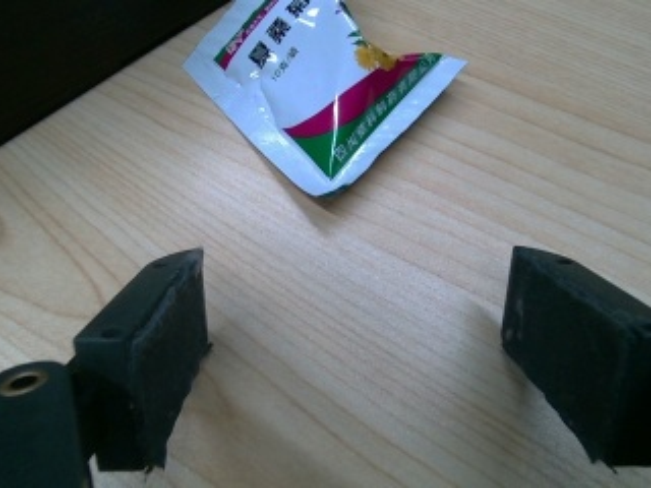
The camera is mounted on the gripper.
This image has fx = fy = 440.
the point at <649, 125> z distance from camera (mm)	143
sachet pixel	<324, 86>
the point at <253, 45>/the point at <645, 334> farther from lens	point at <253, 45>
